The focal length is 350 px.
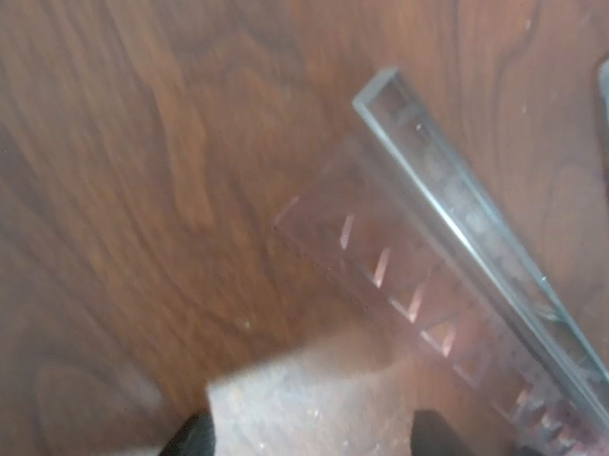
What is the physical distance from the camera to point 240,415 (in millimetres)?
102

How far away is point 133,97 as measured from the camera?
0.071 m

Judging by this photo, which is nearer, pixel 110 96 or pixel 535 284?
pixel 110 96

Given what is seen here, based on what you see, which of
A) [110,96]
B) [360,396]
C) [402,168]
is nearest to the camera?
[110,96]

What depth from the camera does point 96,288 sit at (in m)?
0.081

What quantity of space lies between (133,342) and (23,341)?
0.072ft

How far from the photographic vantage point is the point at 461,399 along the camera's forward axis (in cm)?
12.3

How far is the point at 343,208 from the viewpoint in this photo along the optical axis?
3.51 inches

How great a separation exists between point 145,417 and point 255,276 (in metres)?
0.046

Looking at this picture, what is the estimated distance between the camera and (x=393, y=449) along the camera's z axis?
123mm

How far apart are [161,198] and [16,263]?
1.23 inches

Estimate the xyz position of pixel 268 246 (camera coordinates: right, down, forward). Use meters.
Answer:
(-0.009, 0.004, 0.088)

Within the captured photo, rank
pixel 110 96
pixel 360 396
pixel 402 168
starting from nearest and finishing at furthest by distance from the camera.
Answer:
pixel 110 96, pixel 402 168, pixel 360 396

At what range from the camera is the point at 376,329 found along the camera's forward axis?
4.10 inches

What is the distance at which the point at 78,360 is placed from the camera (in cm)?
8.5

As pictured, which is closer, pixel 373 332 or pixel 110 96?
pixel 110 96

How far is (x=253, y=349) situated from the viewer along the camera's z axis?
0.314ft

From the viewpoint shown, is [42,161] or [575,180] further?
[575,180]

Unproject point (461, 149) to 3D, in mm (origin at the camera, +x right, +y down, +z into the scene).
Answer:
(42, -19, 92)

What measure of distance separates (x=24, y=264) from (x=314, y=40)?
0.246 ft

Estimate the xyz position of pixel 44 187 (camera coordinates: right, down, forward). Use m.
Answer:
(-0.051, -0.008, 0.072)

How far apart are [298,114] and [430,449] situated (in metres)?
0.079

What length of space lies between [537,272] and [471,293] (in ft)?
0.084
